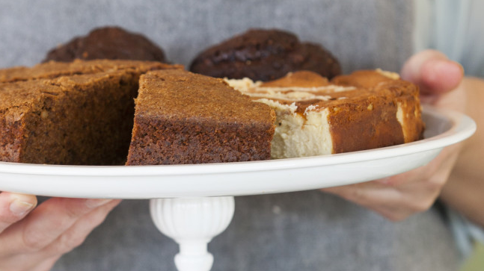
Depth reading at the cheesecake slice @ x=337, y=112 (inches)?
Approximately 21.9 in.

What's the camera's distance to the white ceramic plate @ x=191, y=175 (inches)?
Approximately 18.9 in.

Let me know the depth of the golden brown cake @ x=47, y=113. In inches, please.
Approximately 23.3 in.

